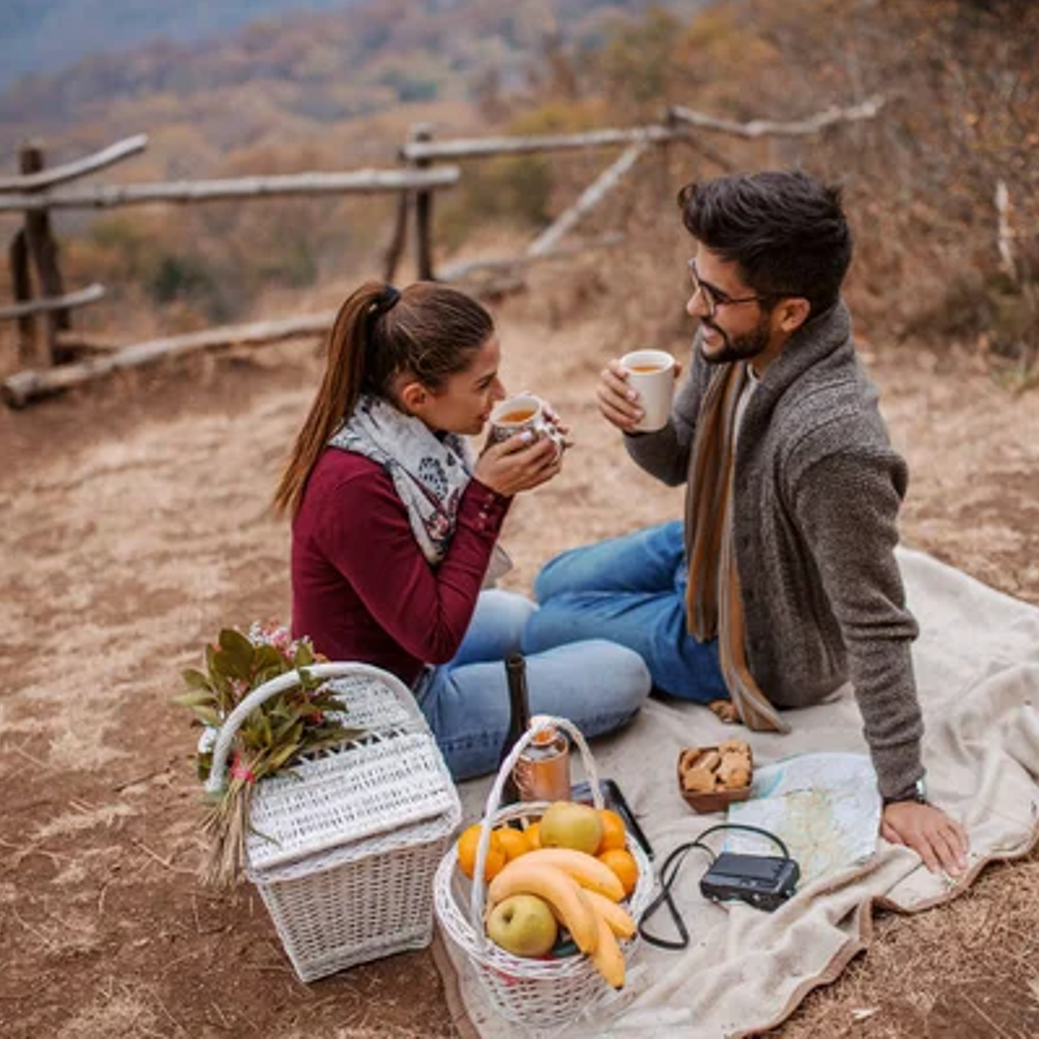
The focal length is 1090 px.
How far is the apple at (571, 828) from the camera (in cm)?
217.8
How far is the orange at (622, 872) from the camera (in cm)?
218.9
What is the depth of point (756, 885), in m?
2.439
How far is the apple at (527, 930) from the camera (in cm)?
197.3
